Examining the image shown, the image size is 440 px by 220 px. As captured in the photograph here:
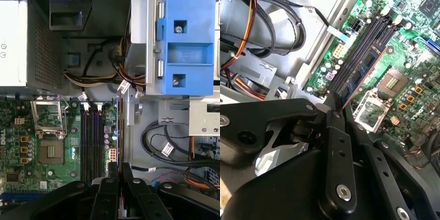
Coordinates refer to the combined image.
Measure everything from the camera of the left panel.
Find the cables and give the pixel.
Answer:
[181, 150]

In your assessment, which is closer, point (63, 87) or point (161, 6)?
point (161, 6)

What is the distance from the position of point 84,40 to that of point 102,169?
0.721 ft

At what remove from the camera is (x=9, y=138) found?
0.978 feet

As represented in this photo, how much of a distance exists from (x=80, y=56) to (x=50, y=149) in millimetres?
167

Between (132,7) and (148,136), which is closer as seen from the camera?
(132,7)

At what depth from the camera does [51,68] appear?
227 mm

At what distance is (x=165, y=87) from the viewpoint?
0.148 metres

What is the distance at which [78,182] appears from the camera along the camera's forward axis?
109 mm

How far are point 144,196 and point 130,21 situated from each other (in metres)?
0.148

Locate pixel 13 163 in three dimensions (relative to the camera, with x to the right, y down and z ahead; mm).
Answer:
(-166, 93, 305)

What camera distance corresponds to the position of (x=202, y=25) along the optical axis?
0.146 metres

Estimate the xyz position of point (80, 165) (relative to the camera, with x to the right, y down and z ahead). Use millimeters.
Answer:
(-50, 93, 302)

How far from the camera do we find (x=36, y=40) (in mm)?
179

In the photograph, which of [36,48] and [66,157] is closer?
[36,48]

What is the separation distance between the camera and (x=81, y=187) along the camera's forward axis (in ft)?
0.340

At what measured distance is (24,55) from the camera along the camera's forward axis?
159mm

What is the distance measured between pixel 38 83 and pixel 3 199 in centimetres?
24.1
